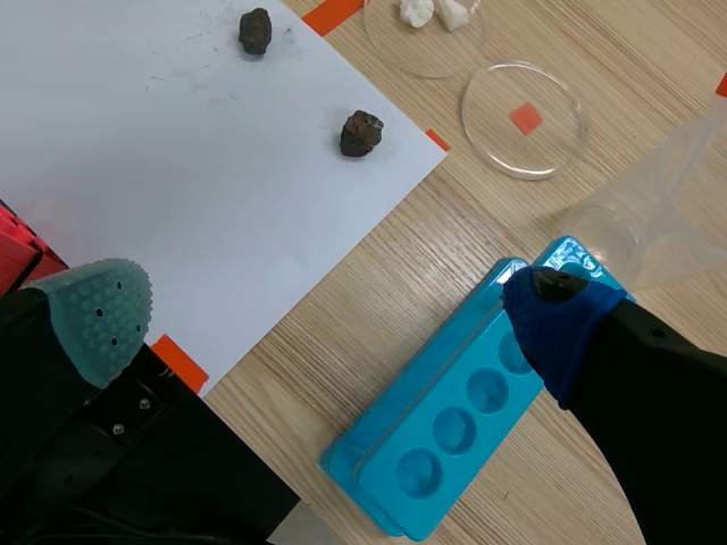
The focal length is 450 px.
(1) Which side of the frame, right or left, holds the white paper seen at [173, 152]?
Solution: left
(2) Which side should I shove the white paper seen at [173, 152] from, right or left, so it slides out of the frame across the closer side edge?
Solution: right
